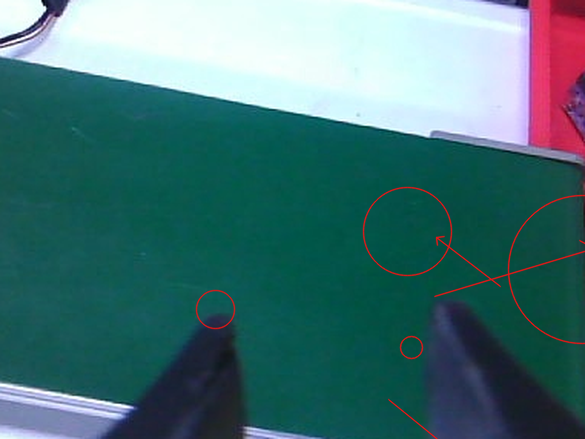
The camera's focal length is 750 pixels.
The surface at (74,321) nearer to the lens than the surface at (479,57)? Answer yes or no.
yes

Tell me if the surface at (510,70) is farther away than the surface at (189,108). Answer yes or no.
yes

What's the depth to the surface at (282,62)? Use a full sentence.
The z-distance from the camera to the surface at (282,62) is 46.4cm.

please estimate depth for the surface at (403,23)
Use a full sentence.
The range from the camera to the surface at (403,23) is 48.6cm.

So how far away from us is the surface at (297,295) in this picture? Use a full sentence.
Measured from the camera, the surface at (297,295) is 31.8cm away.

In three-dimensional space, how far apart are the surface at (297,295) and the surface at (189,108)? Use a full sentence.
The 3D distance between the surface at (297,295) and the surface at (189,108) comes to 10.5cm.

